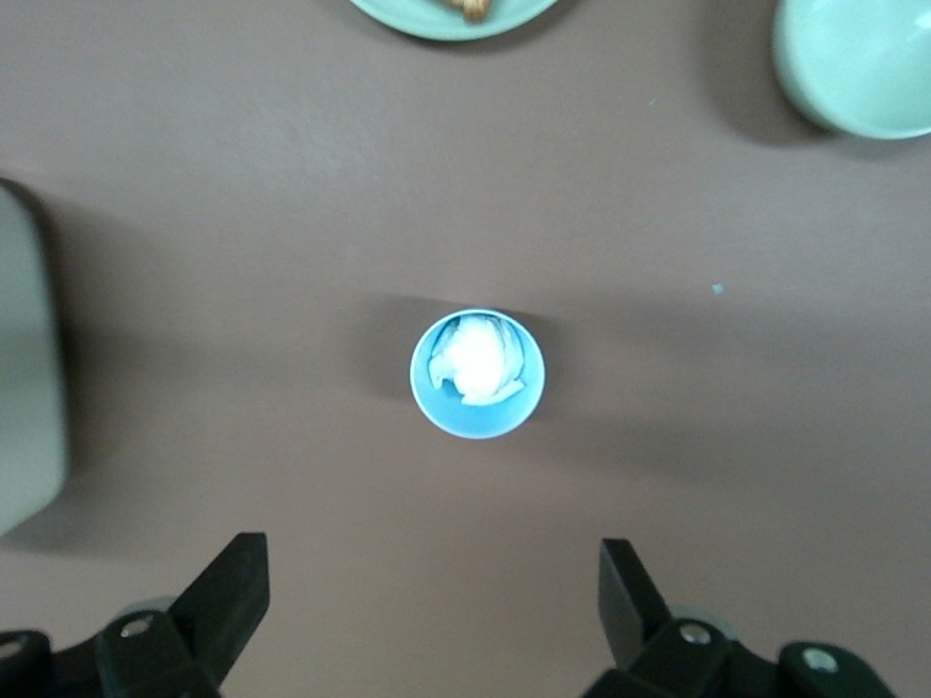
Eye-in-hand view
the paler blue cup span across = 3.1 inches
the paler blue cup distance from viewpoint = 13.6 inches
